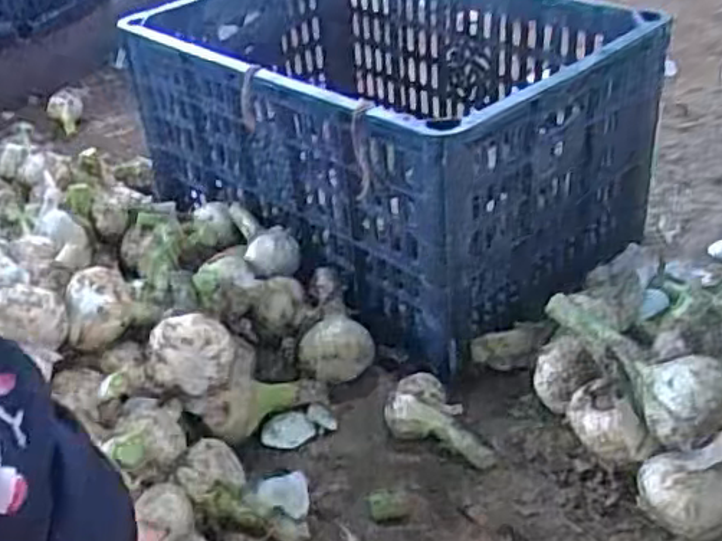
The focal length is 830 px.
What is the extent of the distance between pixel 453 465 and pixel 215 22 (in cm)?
58.2

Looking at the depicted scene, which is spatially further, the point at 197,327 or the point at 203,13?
the point at 203,13

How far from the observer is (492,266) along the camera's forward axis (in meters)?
0.668

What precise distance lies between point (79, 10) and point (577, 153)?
3.380 feet

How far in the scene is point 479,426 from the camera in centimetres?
64.3

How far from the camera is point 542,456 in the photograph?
61.2 centimetres

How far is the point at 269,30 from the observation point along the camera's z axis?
94.9 centimetres

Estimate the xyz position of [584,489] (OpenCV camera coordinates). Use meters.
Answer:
(0.155, 0.151, 0.585)

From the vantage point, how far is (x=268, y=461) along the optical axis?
2.060ft

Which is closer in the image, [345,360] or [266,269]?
[345,360]

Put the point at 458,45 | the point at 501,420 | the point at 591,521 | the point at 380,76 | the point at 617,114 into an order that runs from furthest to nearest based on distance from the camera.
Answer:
the point at 380,76
the point at 458,45
the point at 617,114
the point at 501,420
the point at 591,521

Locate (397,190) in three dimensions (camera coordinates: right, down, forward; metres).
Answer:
(0.028, -0.060, 0.624)

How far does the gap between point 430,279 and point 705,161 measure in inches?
18.42

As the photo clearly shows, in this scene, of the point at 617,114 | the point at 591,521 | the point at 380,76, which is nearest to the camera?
the point at 591,521

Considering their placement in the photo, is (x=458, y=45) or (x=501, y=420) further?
(x=458, y=45)

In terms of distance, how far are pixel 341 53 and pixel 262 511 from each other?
2.247 feet

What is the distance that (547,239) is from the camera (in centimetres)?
72.0

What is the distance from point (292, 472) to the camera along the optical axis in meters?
0.611

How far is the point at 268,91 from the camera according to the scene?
26.29 inches

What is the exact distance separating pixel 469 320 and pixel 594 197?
176 mm

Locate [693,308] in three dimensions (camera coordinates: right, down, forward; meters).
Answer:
(0.222, 0.025, 0.561)

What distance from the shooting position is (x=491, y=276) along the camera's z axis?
0.673m

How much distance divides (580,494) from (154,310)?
0.343 meters
